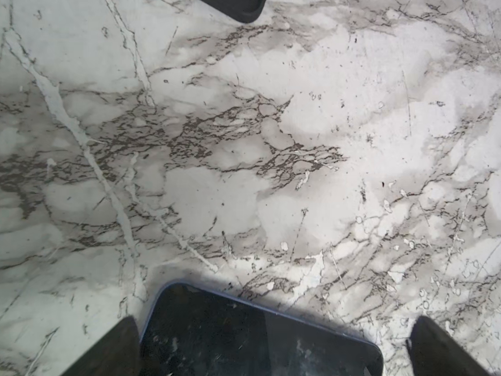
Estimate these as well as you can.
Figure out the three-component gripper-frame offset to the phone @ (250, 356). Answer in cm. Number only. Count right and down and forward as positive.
-1.1, +7.6, +4.3

